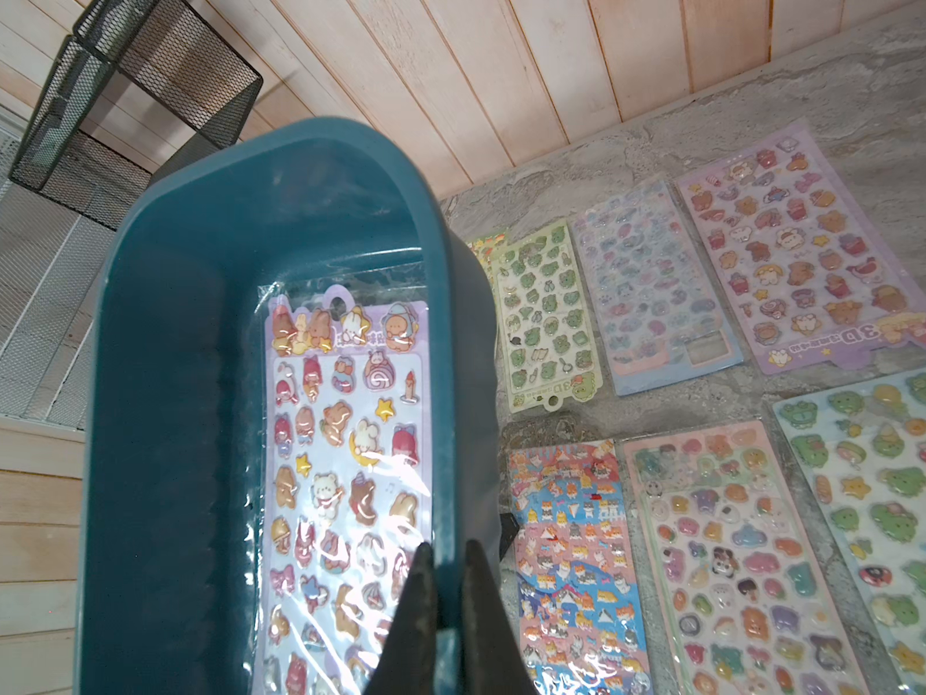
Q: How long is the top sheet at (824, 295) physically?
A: 0.197 metres
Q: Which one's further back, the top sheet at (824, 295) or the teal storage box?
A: the top sheet
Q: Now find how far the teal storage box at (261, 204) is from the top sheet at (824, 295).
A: 0.368 metres
